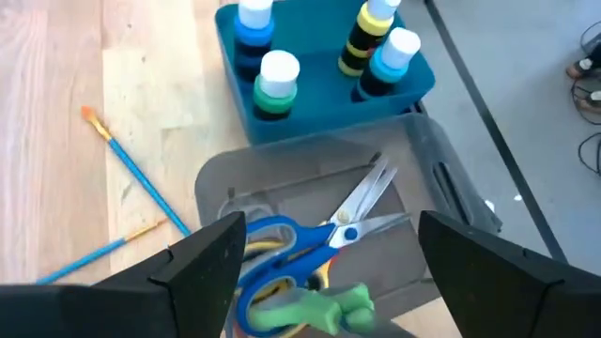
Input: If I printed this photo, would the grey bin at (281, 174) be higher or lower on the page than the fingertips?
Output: Higher
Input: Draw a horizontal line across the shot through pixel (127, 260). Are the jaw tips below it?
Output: No
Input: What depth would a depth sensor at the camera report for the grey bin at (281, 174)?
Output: 29.1 cm
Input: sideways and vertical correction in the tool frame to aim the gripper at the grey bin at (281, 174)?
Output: Left 3.1 cm, down 4.9 cm
